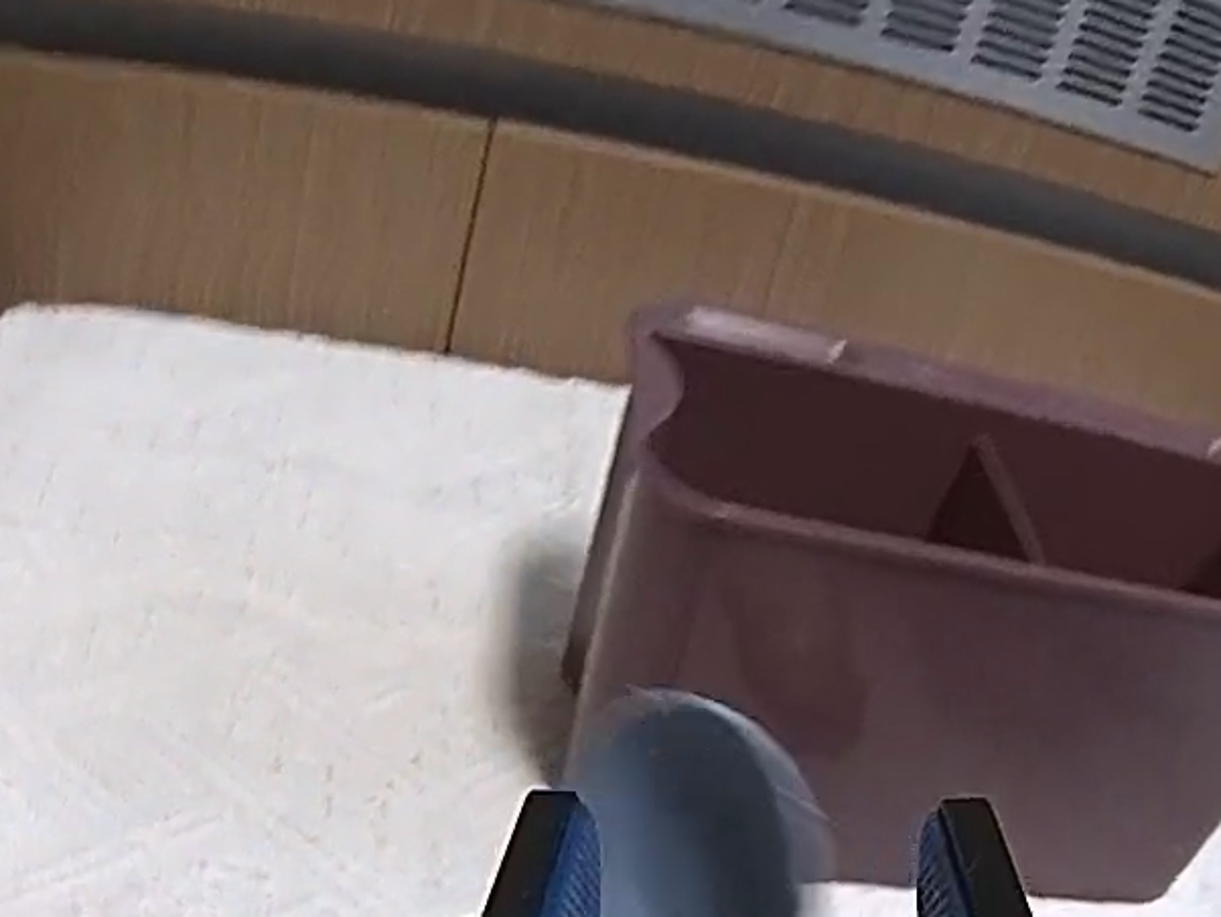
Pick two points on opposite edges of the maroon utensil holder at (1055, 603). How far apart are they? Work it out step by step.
Real size ~ 13.4 cm
Opposite edges: (903, 879), (1020, 383)
Size in the image = sqrt((1020 - 903)**2 + (879 - 383)**2) = 510 px
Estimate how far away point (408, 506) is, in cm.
38.9
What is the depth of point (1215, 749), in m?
0.296
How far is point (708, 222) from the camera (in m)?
0.474
